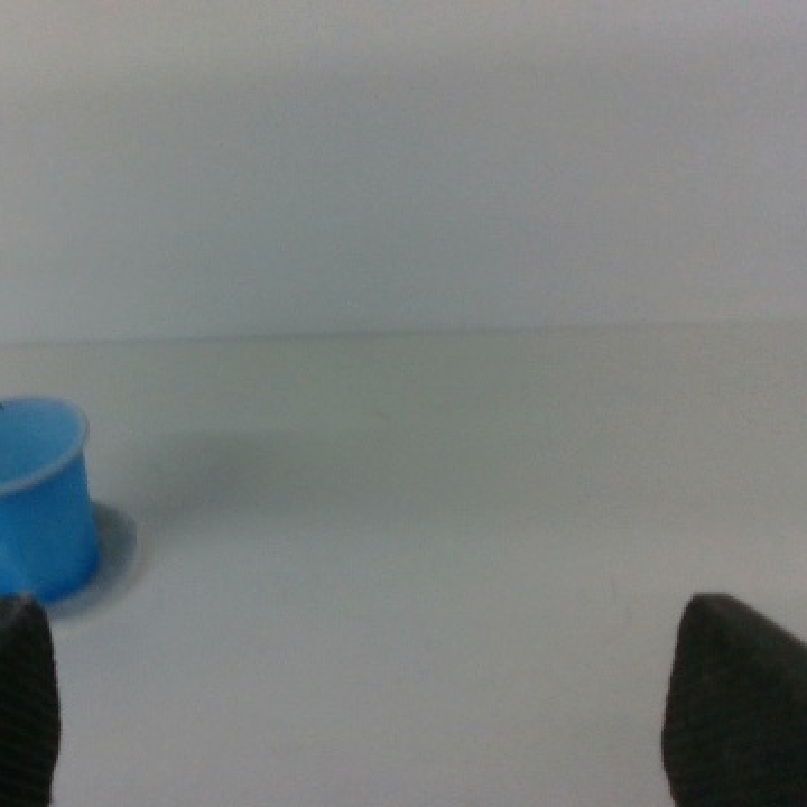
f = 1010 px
Advance the TCP 11 cm along its approach direction: would it remain short of the cup?
A) No B) Yes
B
am i left of the cup
A) No B) Yes
A
